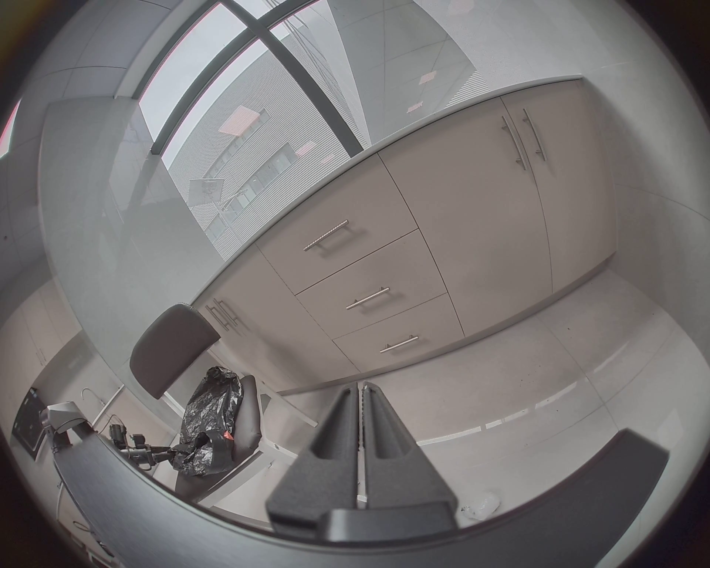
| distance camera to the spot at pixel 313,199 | 48.0 cm |
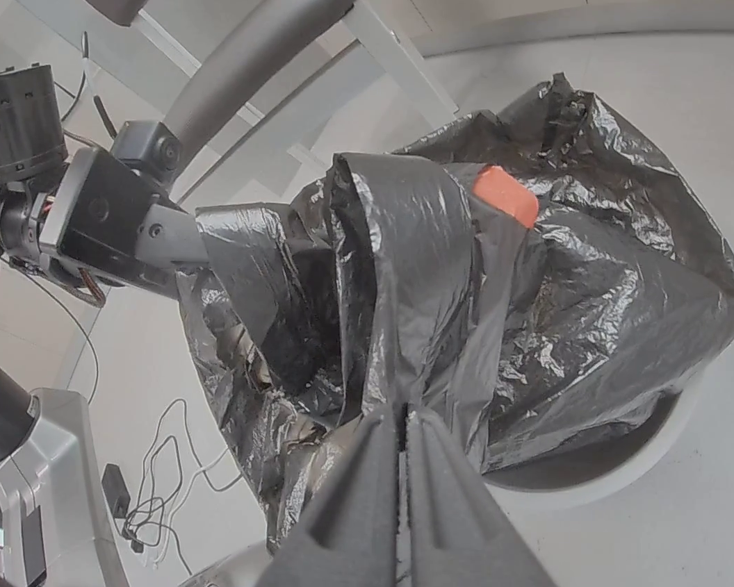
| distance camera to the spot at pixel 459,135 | 25.0 cm |
